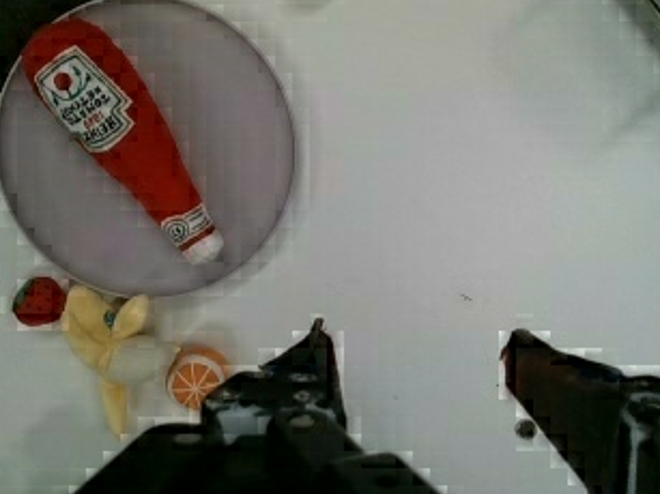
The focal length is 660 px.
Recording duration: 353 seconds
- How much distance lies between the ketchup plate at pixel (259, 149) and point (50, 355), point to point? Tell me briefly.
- Somewhere around 24.8 cm.
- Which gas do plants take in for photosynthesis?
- Plants take in carbon dioxide for photosynthesis.
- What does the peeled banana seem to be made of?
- Soft fabric, like a plush toy.
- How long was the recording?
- The recording lasted 353 seconds.
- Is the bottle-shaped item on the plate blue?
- No, it's red.
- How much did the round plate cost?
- The photo can't tell me the plate's price.
